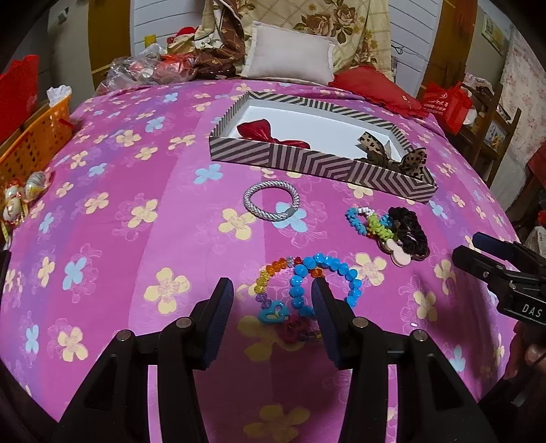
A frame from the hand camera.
Prompt: Depth reading at the point at (305, 57), in m? Just the number.
Response: 0.683

Prompt: How far is the point at (344, 139) from the point at (278, 394), in m? Just the number.
Response: 0.379

Prompt: distance from camera to the point at (375, 261), in m? Just the number.
Response: 0.191

